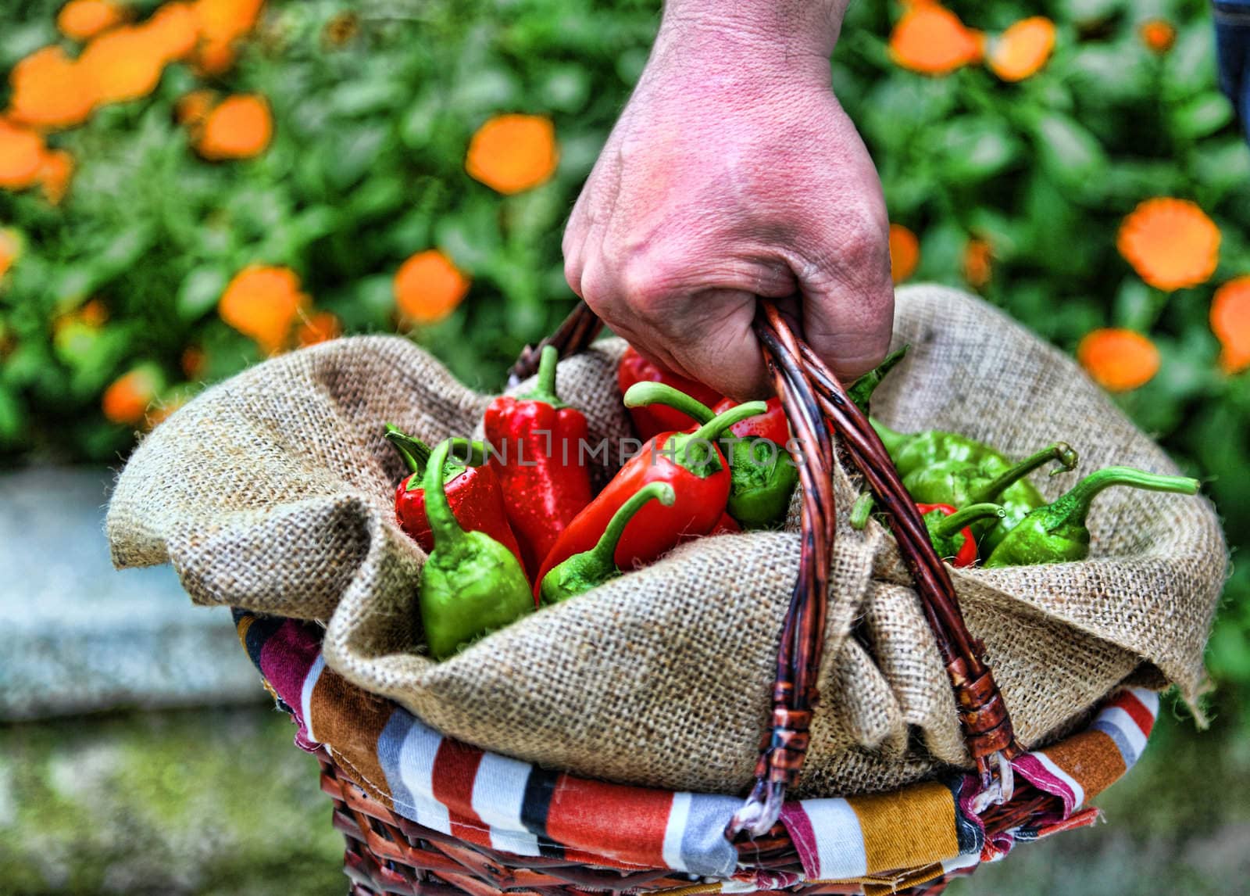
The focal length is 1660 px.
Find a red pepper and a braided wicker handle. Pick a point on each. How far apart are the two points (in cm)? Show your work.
Red pepper: at (539, 460), depth ~ 57.6 cm
Braided wicker handle: at (812, 581), depth ~ 45.7 cm
Gap in the image plane ~ 8.7 cm
Depth gap = 57.6 - 45.7 = 11.9 cm
Total distance = sqrt(gap in the image plane**2 + depth gap**2) = sqrt(8.7**2 + 11.9**2) = 14.7 cm
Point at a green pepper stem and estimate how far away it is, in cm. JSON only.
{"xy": [1118, 478], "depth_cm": 52.0}
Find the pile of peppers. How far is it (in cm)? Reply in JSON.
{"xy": [685, 491], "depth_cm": 52.7}
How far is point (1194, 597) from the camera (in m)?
0.527
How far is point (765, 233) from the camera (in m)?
0.488
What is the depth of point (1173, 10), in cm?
76.0
